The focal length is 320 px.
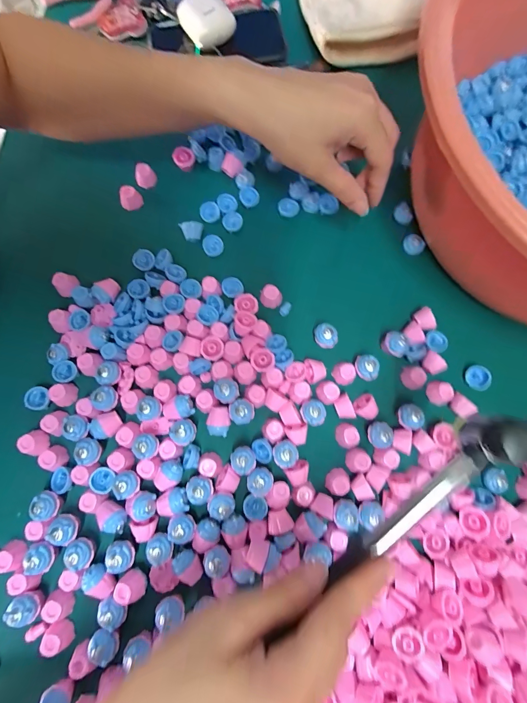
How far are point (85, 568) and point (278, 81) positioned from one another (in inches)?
14.55

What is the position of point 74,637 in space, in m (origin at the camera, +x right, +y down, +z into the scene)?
(-0.144, 0.218, 0.243)

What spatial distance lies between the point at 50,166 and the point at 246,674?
414 millimetres

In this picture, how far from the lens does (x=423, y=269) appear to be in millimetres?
316

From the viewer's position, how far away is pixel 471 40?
286 millimetres

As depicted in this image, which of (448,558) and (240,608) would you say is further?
(448,558)

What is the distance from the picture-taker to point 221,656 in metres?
0.14

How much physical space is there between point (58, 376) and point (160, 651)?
21.6cm

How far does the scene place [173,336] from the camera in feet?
0.93

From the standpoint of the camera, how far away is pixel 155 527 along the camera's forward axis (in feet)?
0.82

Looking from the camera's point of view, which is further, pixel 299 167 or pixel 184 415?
pixel 184 415

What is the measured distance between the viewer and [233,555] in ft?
0.80

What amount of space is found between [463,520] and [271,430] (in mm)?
168

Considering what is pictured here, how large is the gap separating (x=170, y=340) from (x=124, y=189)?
15.6 centimetres

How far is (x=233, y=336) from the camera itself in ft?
0.94

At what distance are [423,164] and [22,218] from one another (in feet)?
1.17

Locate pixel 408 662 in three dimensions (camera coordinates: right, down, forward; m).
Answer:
(0.102, 0.220, 0.225)

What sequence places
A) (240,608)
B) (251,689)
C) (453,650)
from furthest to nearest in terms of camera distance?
(453,650) → (240,608) → (251,689)

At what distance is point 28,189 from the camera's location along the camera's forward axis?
29.7 centimetres

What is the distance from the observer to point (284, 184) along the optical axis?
0.33 meters

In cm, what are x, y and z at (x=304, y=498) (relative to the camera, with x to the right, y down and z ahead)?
(3.3, 11.7, 25.5)

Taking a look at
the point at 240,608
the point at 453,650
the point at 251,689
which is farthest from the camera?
the point at 453,650

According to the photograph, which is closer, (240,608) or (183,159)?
(240,608)
